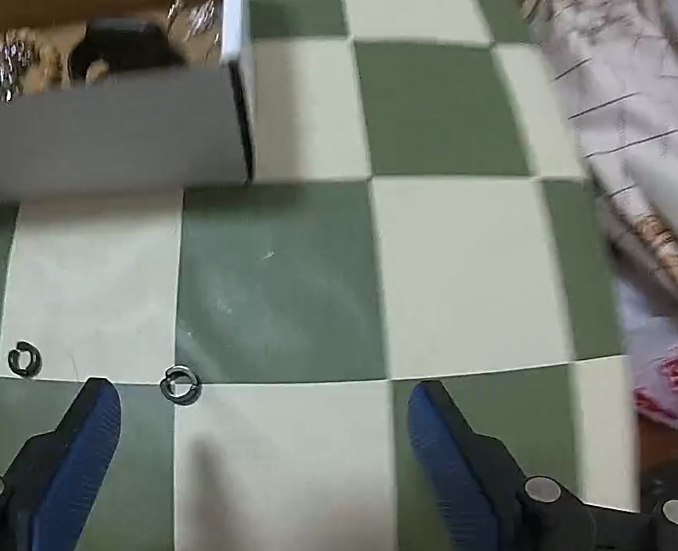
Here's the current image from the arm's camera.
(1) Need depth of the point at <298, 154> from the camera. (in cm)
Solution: I'd estimate 20.5 cm.
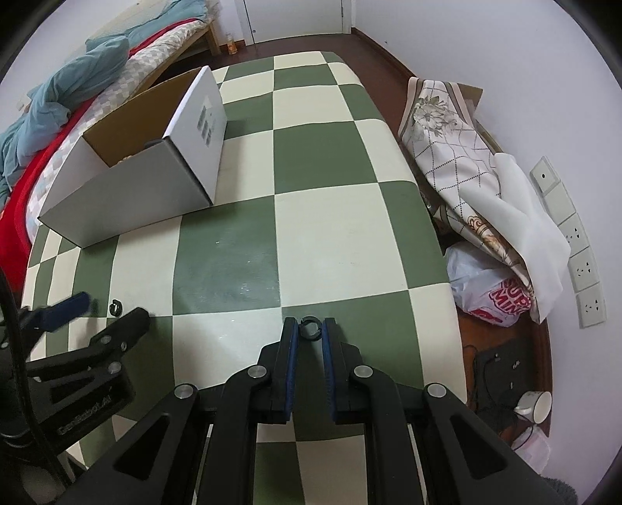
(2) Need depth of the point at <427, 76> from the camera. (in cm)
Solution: I'd estimate 77.0 cm.
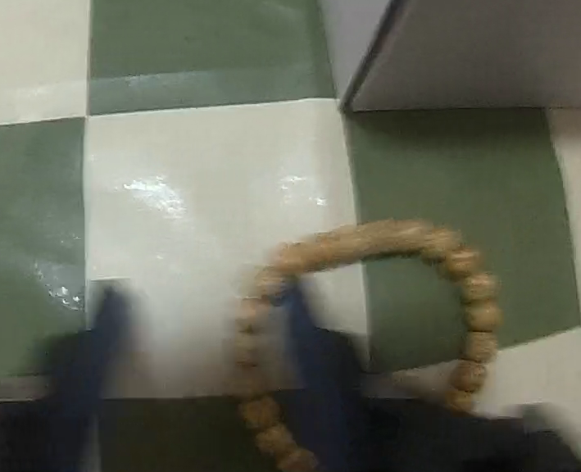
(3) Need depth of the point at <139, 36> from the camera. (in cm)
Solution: I'd estimate 14.1 cm.
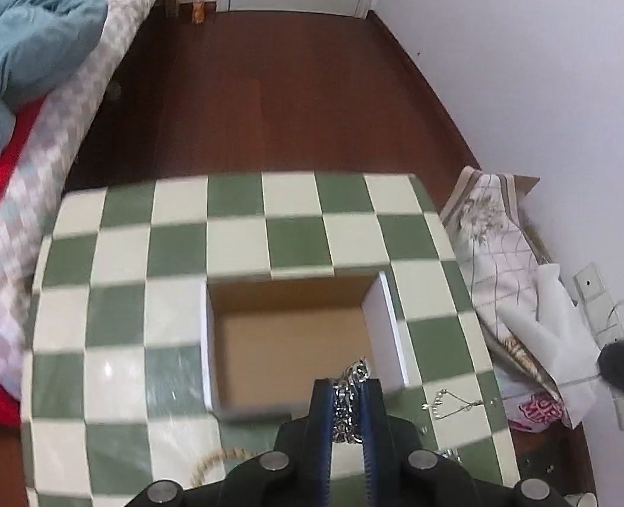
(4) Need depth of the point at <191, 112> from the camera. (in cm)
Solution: I'd estimate 125.2 cm.
